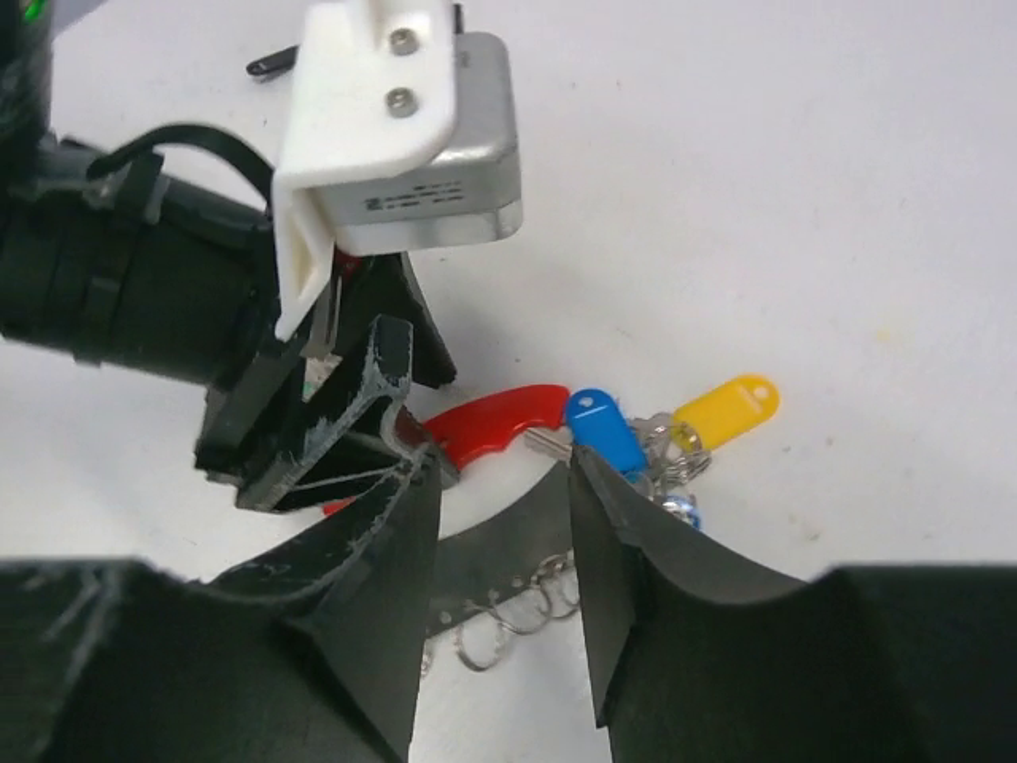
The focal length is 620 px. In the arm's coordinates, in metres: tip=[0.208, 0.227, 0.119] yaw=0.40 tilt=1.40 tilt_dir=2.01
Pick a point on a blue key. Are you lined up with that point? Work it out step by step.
Blue key: pixel (595, 420)
Spot straight below the gripper: (556, 564)
Gap right in the picture ~ 0.018 m
Gap up in the picture ~ 0.056 m
Picture right, in the arm's axes = (cos(yaw), sin(yaw)) = (cos(0.40), sin(0.40)) = (0.921, 0.389)
Picture up, in the arm's axes = (-sin(yaw), cos(yaw)) = (-0.389, 0.921)
Move = gap right * picture right + gap up * picture up = 0.018 * (0.921, 0.389) + 0.056 * (-0.389, 0.921) = (-0.005, 0.059) m
New position = tip + move = (0.208, 0.227) + (-0.005, 0.059) = (0.203, 0.286) m
Distance to move = sqrt((-0.005)**2 + 0.059**2) = 0.059 m
Lined up (within 0.02 m)? 0.059 >= 0.02, so no
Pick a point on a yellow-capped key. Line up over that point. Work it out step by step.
Yellow-capped key: pixel (742, 401)
Spot straight below the gripper: (556, 564)
Gap right in the picture ~ 0.080 m
Gap up in the picture ~ 0.064 m
Picture right, in the arm's axes = (cos(yaw), sin(yaw)) = (cos(0.40), sin(0.40)) = (0.921, 0.389)
Picture up, in the arm's axes = (-sin(yaw), cos(yaw)) = (-0.389, 0.921)
Move = gap right * picture right + gap up * picture up = 0.080 * (0.921, 0.389) + 0.064 * (-0.389, 0.921) = (0.049, 0.090) m
New position = tip + move = (0.208, 0.227) + (0.049, 0.090) = (0.257, 0.317) m
Distance to move = sqrt(0.049**2 + 0.090**2) = 0.102 m
Lined up before the move (within 0.02 m)? 0.102 >= 0.02, so no
